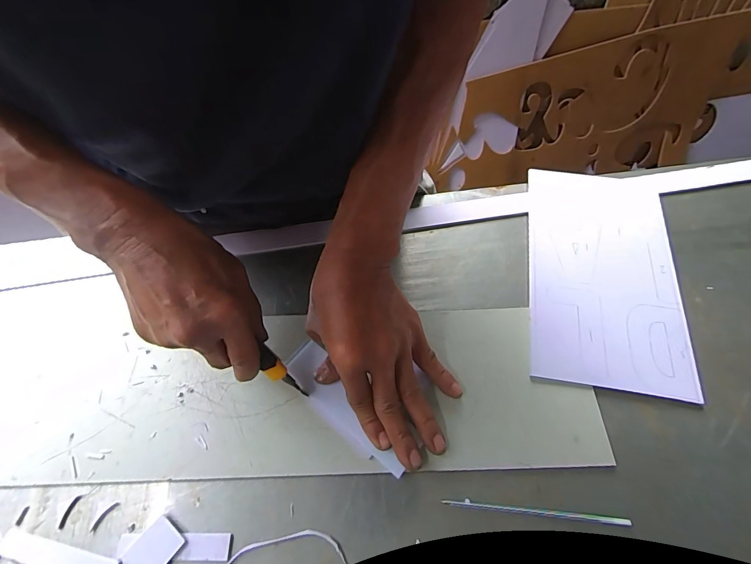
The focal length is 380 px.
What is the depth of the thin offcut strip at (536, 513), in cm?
28.6
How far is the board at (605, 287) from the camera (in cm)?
38.2
